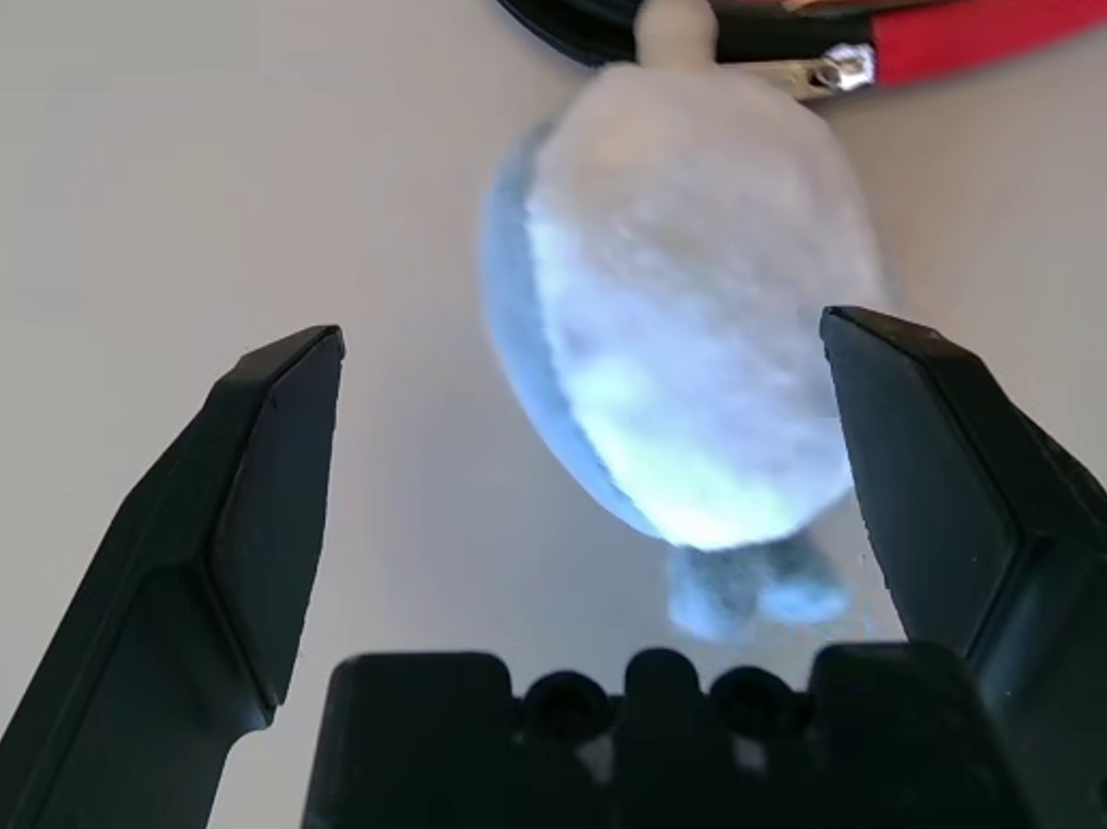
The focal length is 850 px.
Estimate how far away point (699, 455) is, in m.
0.138
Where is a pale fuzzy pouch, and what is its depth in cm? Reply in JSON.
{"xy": [677, 230], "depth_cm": 13.7}
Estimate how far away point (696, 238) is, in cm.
13.7
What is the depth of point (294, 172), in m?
0.237
